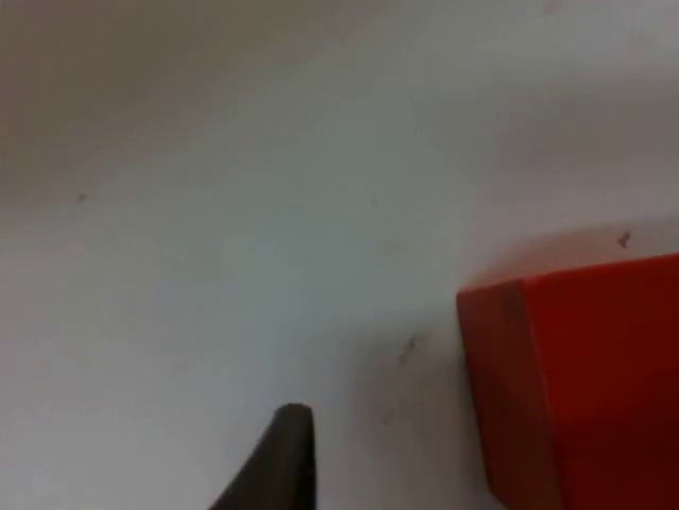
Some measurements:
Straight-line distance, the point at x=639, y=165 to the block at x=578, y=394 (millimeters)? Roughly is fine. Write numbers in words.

eighty-nine millimetres

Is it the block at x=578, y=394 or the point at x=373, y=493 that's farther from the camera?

the point at x=373, y=493

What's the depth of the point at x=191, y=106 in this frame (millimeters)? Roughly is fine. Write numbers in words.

one hundred sixty-nine millimetres

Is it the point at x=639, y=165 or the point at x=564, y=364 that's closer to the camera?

the point at x=564, y=364

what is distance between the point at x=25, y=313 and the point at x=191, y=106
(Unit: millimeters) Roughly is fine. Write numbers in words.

sixty-six millimetres

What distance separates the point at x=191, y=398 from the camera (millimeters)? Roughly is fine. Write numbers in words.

one hundred fifty-nine millimetres

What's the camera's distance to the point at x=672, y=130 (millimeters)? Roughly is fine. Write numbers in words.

one hundred seventy-six millimetres

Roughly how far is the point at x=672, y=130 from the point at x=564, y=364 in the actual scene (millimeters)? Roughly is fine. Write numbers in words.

ninety-eight millimetres

